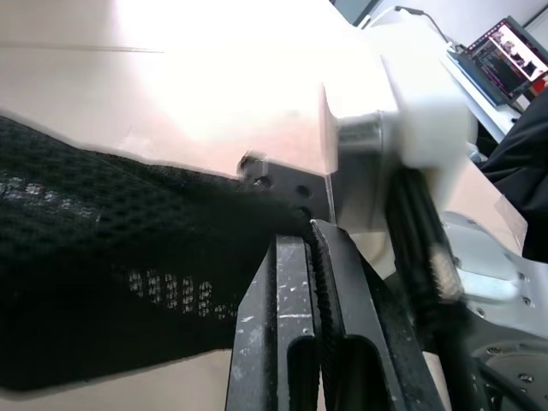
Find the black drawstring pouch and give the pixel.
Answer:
(110, 283)

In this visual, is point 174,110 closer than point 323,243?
No

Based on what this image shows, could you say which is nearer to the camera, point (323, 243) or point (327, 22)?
point (323, 243)

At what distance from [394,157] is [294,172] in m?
0.037

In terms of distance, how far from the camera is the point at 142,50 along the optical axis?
27.6cm

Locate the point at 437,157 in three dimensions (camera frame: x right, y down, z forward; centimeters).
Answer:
(4.2, -1.3, 8.7)

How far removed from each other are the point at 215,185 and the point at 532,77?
5.555ft

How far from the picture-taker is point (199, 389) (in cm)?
15.0

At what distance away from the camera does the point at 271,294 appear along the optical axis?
0.223ft

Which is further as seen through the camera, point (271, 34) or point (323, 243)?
point (271, 34)

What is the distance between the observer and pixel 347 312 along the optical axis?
62 mm

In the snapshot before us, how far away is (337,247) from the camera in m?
0.079

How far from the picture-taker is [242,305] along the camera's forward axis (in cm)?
6.5

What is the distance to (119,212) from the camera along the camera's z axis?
0.297 feet

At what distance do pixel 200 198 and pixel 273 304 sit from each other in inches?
1.82

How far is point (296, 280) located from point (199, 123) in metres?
0.219

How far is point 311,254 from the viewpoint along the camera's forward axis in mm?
80

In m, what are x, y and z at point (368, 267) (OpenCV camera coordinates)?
(0.020, 0.013, 0.073)
